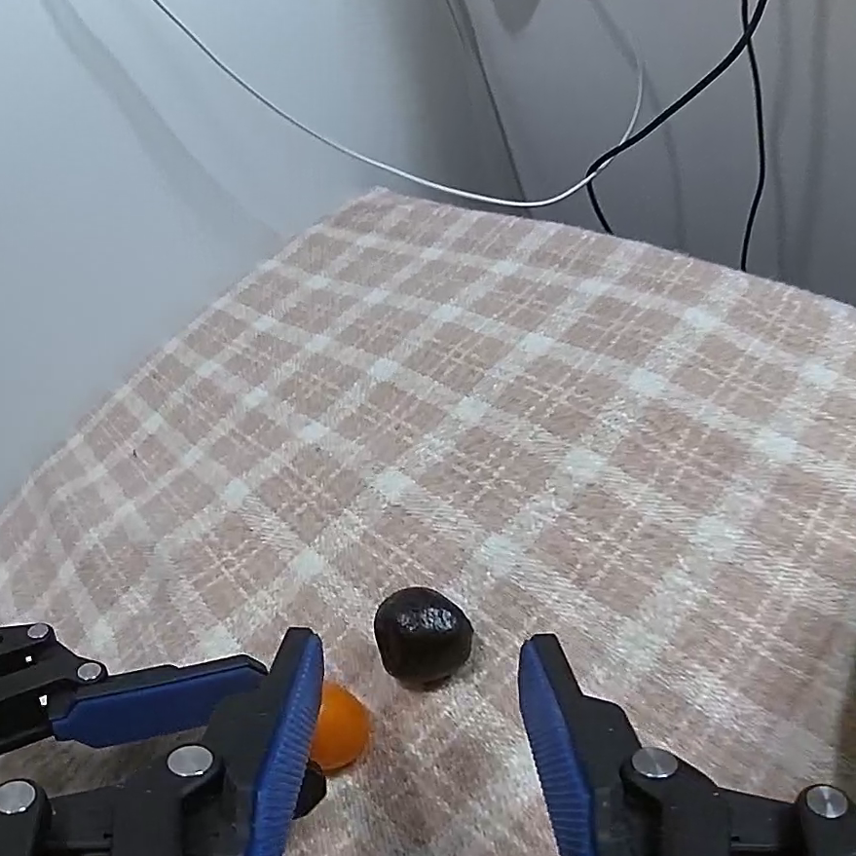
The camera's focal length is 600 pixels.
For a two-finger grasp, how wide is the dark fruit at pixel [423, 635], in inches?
1.0

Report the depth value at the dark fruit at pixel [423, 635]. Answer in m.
0.143

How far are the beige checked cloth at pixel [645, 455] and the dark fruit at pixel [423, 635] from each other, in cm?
8.6

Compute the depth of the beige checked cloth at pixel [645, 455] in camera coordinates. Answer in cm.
17.1

